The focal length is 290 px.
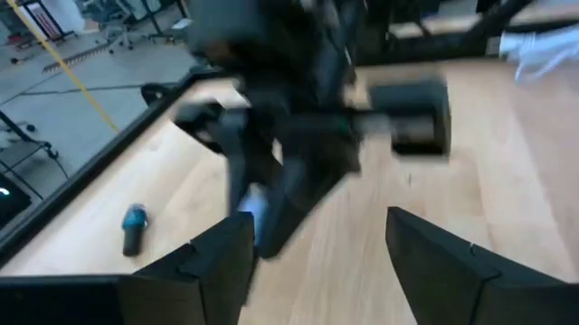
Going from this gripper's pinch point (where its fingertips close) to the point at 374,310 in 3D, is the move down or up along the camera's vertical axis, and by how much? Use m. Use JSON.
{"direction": "down", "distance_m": 0.085}

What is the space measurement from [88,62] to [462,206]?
17.948ft

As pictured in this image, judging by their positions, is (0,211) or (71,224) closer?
(71,224)

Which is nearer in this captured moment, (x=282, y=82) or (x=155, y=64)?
(x=282, y=82)

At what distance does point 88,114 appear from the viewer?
114.96 inches

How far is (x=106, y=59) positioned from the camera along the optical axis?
14.272 feet

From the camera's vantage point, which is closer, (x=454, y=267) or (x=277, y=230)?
(x=454, y=267)

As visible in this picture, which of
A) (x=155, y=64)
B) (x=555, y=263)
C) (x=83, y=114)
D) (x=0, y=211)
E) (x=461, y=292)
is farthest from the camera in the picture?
(x=155, y=64)

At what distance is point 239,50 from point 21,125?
3831 mm

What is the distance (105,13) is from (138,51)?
82.9cm

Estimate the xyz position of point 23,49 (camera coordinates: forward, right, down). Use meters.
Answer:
(4.241, -3.925, -1.701)

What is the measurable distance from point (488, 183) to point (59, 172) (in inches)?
106.34

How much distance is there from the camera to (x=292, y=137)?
0.499 ft

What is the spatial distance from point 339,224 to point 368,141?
0.122 metres

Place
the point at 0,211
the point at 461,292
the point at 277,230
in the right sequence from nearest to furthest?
the point at 461,292, the point at 277,230, the point at 0,211

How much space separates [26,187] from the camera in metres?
2.109

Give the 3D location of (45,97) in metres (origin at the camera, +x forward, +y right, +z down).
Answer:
(3.640, -3.093, -0.850)

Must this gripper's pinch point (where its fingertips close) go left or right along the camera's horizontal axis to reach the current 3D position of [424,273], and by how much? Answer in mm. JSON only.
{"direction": "right", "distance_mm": 26}

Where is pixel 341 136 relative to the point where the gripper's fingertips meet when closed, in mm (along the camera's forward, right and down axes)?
(38, 15, -34)

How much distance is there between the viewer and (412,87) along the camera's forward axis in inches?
4.84

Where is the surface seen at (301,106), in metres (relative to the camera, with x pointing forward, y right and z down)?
(0.168, 0.006, -0.034)

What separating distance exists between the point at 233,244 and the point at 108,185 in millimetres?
407

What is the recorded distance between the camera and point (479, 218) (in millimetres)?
241

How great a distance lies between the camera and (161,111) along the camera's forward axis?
535 millimetres

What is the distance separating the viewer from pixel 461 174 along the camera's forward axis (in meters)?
0.279

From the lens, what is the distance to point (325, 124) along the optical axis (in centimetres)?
14.5

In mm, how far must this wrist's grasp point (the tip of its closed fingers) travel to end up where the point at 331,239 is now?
160
